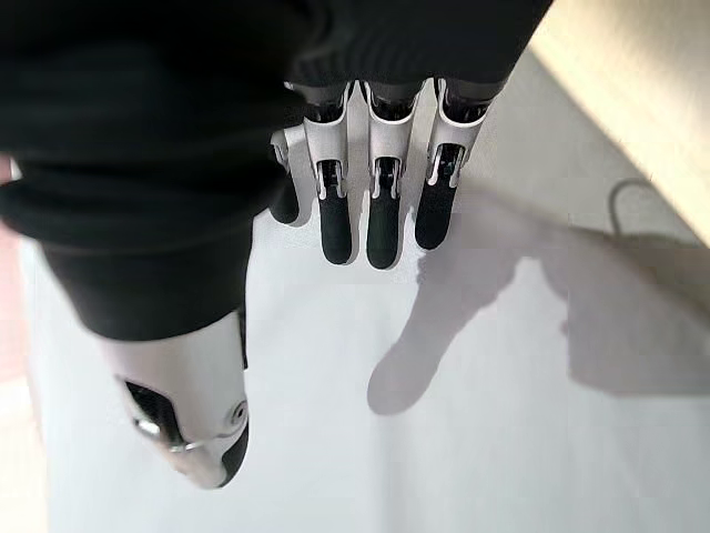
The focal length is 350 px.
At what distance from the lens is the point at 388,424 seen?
17.1cm

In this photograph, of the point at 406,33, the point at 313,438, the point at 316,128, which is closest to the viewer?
the point at 406,33

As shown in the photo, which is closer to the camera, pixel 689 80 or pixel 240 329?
pixel 240 329

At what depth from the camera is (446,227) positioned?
164mm

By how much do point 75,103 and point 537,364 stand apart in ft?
0.624

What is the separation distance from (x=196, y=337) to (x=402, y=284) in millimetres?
136

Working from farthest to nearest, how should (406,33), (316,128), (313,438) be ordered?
(313,438), (316,128), (406,33)

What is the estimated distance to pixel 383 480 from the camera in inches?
6.49

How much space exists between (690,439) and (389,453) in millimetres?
132

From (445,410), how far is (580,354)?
7.0cm

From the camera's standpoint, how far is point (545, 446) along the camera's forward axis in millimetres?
159

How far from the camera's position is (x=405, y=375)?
17.6cm

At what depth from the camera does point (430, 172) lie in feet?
0.473

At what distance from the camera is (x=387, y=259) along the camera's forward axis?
0.583 feet

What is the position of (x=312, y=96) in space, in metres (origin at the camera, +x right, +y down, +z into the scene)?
(-0.009, -0.062, 0.116)

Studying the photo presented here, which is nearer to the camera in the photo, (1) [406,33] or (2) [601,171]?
(1) [406,33]

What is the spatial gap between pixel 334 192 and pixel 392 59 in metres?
0.095

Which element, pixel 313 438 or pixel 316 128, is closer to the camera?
pixel 316 128

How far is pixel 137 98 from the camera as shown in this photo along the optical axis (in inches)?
1.68

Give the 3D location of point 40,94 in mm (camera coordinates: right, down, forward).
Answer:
(-35, -22, 41)

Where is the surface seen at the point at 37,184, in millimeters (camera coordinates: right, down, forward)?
(-42, -14, 49)

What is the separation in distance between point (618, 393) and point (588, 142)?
137mm

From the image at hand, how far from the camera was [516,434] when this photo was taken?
16.2cm
